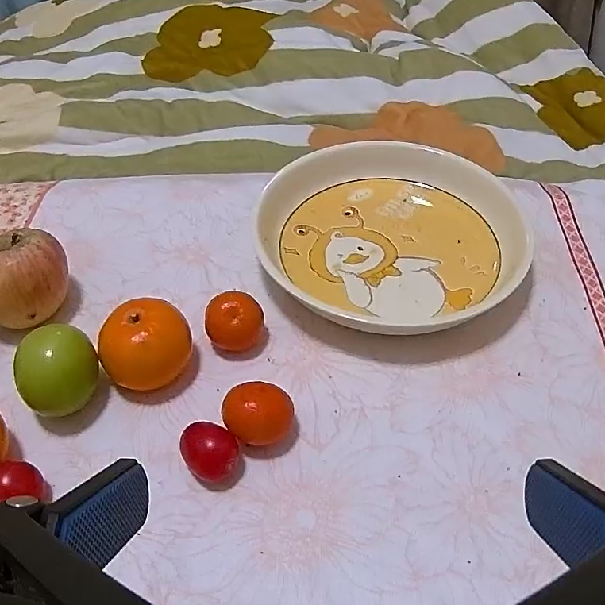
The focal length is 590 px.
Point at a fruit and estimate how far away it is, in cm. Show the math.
Location: (209, 454)
Edge pixels: (185, 428), (234, 476)
Apparent size = sqrt((234 - 185)**2 + (476 - 428)**2) = 69 px
Physical size ~ 3.7 cm
Depth = focal length * physical size / apparent size = 590 * 3.7 / 69 = 31.6 cm
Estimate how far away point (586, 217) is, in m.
0.465
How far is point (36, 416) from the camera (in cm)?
34.1
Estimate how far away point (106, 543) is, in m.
0.108
